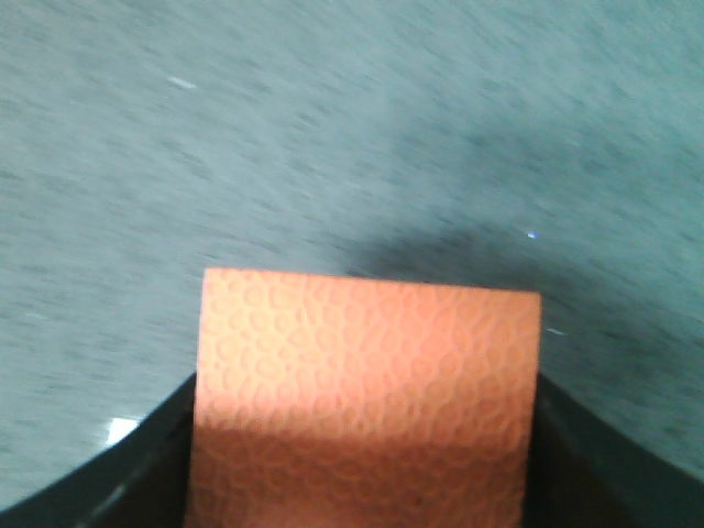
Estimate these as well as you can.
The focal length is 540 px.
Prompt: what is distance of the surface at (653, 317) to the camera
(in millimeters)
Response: 201

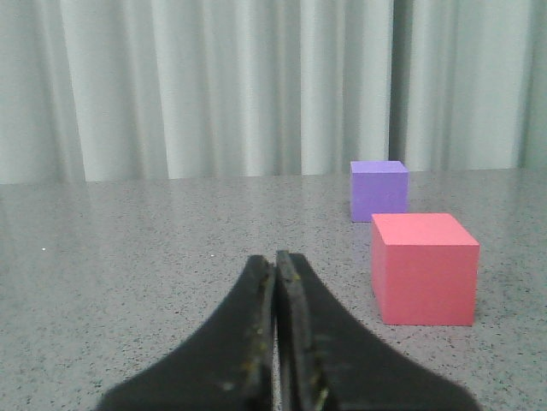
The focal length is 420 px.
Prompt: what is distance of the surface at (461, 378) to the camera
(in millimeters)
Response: 242

